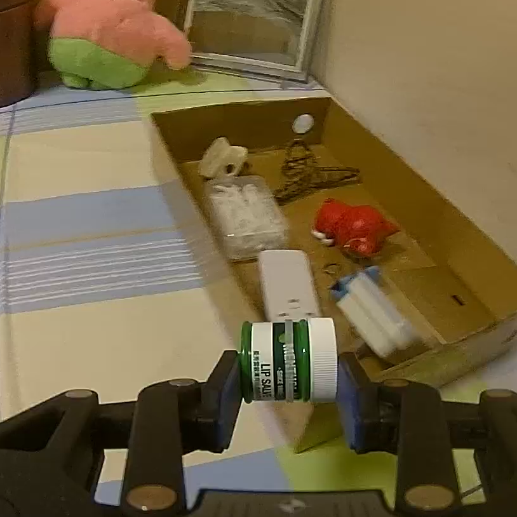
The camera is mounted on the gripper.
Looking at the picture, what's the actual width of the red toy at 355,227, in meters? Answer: around 0.045 meters
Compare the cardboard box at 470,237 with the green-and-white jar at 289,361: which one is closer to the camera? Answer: the green-and-white jar
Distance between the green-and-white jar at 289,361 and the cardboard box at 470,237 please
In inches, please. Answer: around 11.6 inches
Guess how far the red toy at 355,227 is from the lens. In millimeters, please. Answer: around 398 millimeters
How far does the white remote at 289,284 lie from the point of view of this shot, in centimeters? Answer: around 35.7 centimeters
